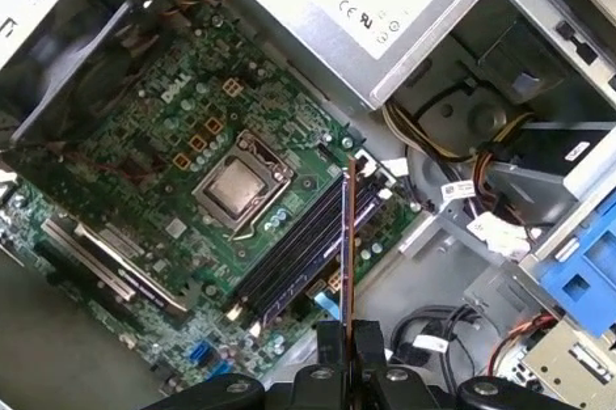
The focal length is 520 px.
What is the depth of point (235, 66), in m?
0.385
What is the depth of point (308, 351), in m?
0.426
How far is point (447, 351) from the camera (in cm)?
38.9
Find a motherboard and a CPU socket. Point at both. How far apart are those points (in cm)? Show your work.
Motherboard: pixel (189, 220), depth ≈ 40.1 cm
CPU socket: pixel (249, 177), depth ≈ 39.2 cm
Gap in the image plane ≈ 5.8 cm
Depth gap = 40.1 − 39.2 = 0.9 cm
Straight-line distance = √(gap in the image plane² + depth gap²) = √(5.8² + 0.9²) = 5.9 cm
